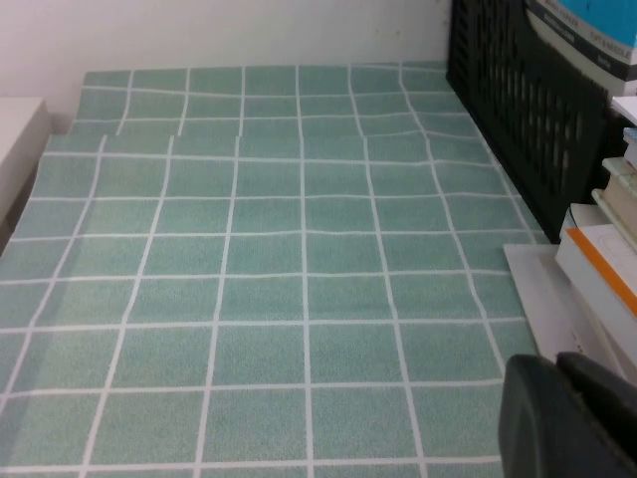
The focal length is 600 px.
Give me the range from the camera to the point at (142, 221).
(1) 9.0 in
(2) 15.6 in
(2) 15.6 in
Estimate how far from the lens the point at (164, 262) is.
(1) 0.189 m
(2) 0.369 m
(2) 0.369 m
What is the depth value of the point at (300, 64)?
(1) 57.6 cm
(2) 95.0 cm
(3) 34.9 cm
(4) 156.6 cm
(1) 57.6 cm
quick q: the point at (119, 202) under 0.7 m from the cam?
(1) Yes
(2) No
(1) Yes
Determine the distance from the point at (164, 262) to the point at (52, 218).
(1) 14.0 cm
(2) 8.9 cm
(2) 8.9 cm
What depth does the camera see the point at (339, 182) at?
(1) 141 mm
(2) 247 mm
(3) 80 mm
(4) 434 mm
(4) 434 mm
